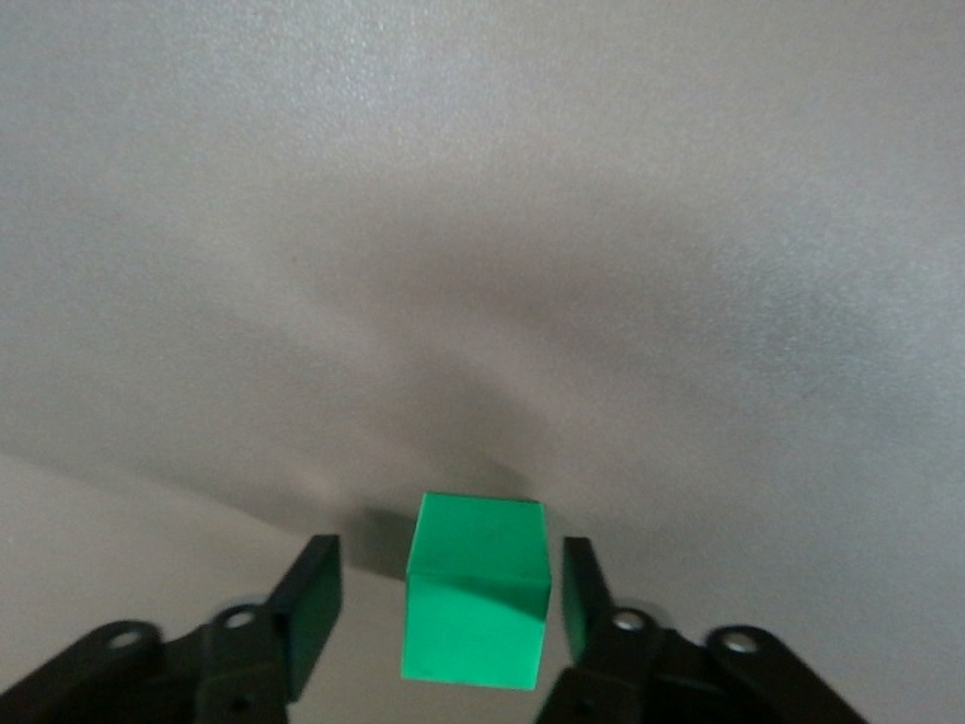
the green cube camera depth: 13 centimetres.
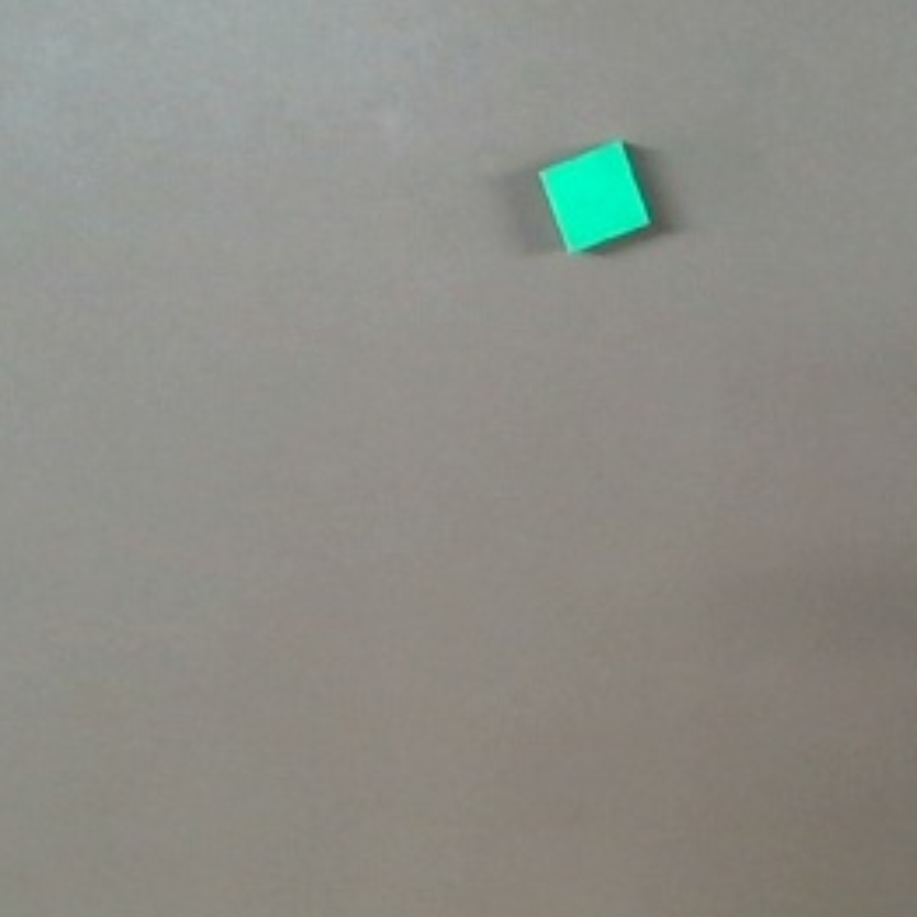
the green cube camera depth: 55 centimetres.
